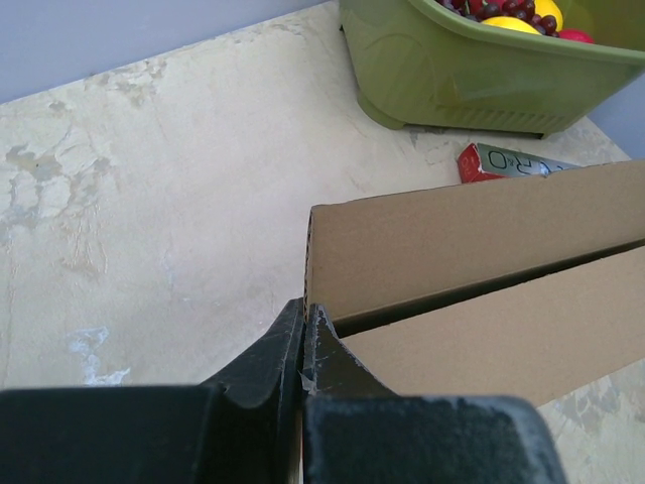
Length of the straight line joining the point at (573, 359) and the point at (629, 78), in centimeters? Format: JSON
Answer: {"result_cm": 42.5}
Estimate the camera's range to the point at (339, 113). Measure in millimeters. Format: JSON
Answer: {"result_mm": 488}
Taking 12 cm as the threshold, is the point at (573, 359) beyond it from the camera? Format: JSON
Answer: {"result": true}
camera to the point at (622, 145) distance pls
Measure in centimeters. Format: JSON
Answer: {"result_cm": 66.8}
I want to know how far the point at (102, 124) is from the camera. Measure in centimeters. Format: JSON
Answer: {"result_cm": 39.2}
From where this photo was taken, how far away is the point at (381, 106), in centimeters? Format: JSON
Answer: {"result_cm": 47.0}
